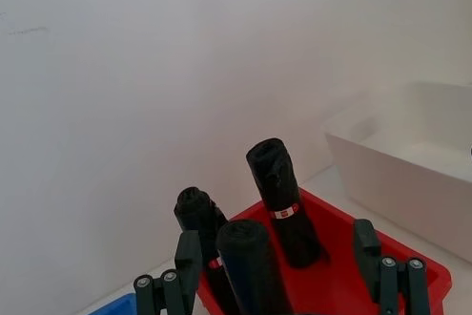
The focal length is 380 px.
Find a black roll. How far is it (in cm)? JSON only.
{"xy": [269, 159], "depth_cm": 39.1}
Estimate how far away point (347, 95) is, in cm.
64.5
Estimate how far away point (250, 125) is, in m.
0.563
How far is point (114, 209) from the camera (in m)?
0.483
